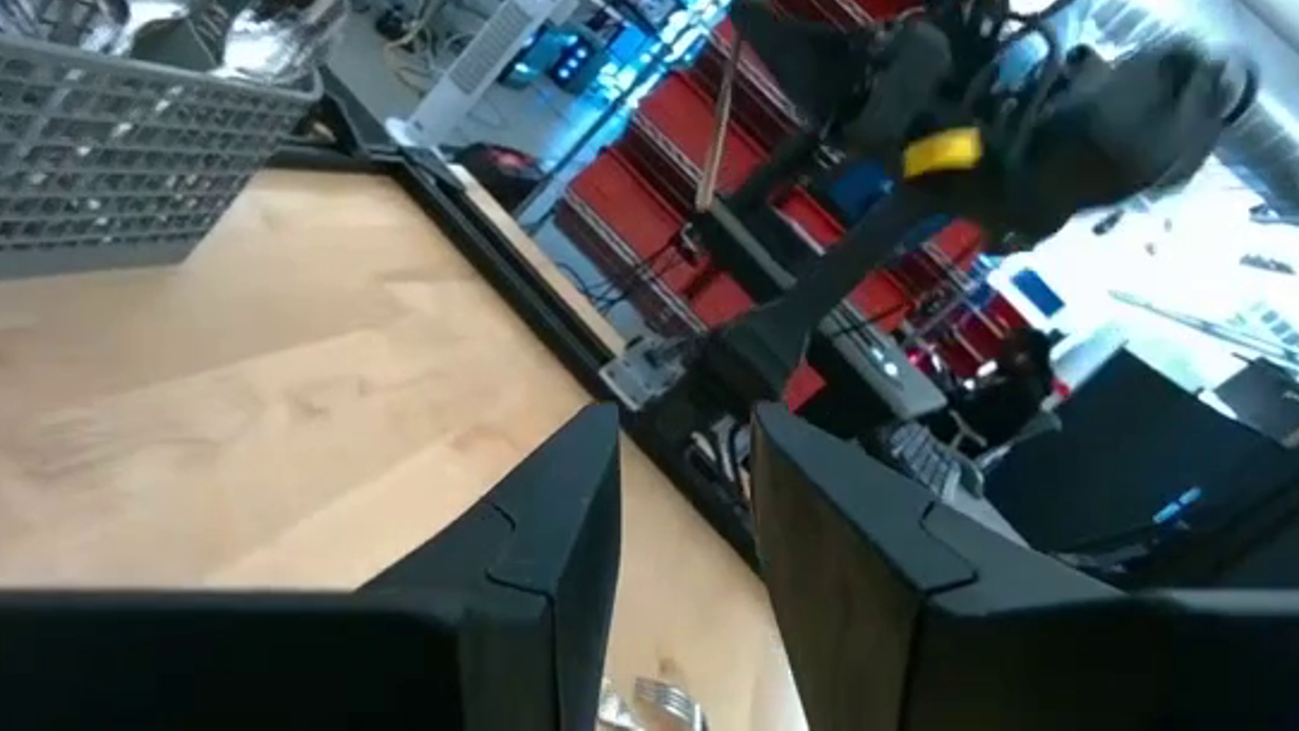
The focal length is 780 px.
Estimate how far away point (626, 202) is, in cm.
256.2
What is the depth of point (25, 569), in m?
0.273
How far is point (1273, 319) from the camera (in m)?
4.002
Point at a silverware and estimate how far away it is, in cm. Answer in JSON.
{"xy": [284, 34], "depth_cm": 35.5}
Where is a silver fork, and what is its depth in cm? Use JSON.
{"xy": [655, 693], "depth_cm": 47.4}
